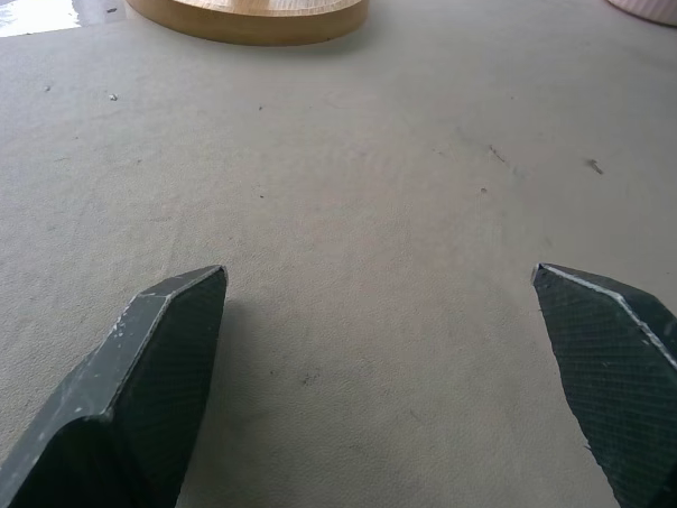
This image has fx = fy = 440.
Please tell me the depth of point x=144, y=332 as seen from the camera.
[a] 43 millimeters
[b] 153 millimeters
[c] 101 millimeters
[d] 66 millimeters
d
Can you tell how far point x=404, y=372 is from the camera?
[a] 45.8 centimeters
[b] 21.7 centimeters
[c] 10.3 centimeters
c
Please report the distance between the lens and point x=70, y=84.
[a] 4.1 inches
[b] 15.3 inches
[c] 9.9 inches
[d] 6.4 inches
d
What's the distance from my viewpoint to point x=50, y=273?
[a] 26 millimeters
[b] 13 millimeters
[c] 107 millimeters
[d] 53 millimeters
c
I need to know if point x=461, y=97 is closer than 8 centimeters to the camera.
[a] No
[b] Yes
a
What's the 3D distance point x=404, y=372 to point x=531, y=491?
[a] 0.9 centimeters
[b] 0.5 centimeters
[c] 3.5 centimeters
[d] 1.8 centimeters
c
